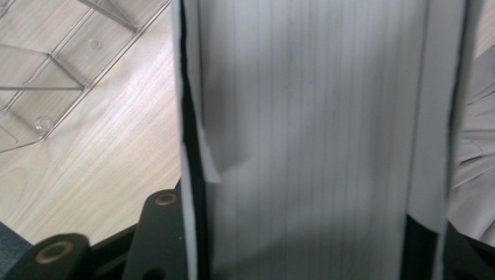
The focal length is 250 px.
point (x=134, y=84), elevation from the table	0 mm
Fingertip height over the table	163 mm
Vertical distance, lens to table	272 mm
